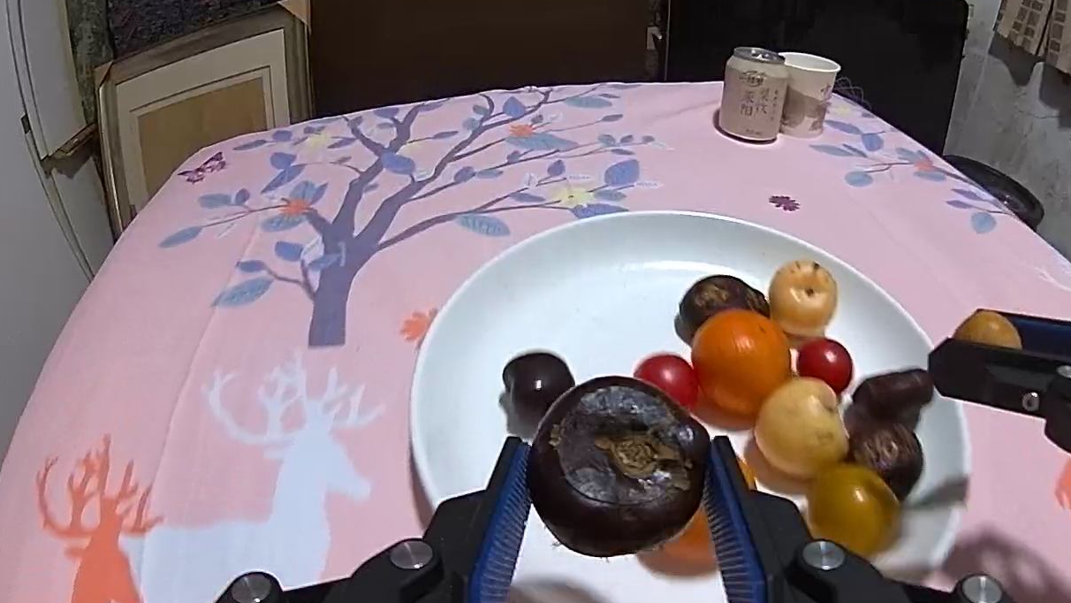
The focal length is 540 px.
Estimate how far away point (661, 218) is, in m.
0.326
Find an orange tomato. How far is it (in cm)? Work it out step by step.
Location: (738, 348)
Opposite edges: (706, 395), (771, 321)
Span in pixels = sqrt((771 - 706)**2 + (395 - 321)**2) = 98 px
Physical span ~ 4.5 cm
Depth = focal length * physical span / span in pixels = 540 * 4.5 / 98 = 24.8 cm
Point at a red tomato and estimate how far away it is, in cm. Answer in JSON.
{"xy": [822, 361], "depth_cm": 24.8}
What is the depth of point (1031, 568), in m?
0.188
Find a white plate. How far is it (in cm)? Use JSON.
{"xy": [590, 293], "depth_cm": 30.6}
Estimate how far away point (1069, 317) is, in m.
0.332
